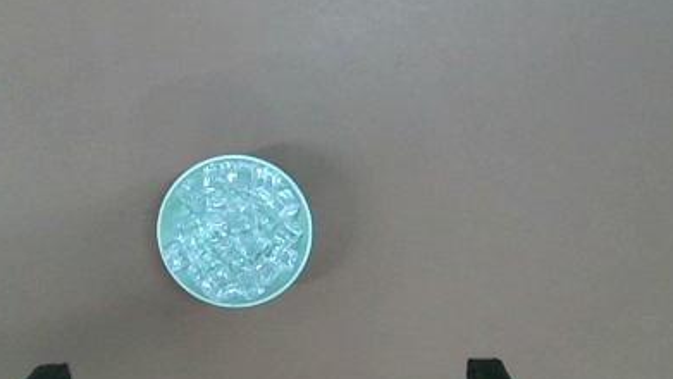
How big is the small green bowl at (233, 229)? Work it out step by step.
Physical size ≈ 13.5 cm
Opposite edges: (157, 231), (312, 231)
Apparent size = 312 − 157 = 155 px
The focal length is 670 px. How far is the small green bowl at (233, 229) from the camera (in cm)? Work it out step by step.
Depth = focal length × physical size / apparent size = 670 × 13.5 / 155 = 58.4 cm
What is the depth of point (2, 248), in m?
0.63
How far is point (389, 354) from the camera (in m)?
0.64
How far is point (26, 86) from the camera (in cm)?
61.4
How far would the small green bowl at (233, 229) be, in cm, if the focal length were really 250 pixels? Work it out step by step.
Depth = focal length × physical size / apparent size = 250 × 13.5 / 155 = 21.8 cm
